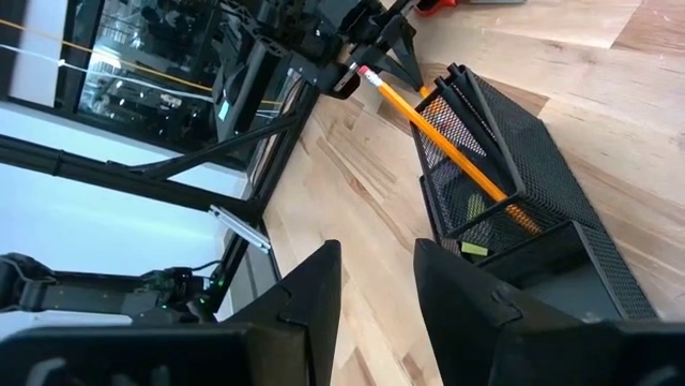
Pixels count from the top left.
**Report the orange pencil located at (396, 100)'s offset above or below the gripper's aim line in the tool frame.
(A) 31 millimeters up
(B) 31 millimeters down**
(A) 31 millimeters up

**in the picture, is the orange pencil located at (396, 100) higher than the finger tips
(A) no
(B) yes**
(B) yes

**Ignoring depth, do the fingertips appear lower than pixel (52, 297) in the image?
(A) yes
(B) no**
(B) no

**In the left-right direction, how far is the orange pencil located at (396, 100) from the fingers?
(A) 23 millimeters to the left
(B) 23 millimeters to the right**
(B) 23 millimeters to the right

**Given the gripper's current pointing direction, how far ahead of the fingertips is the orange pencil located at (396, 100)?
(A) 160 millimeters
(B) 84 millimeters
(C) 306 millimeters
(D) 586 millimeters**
(A) 160 millimeters

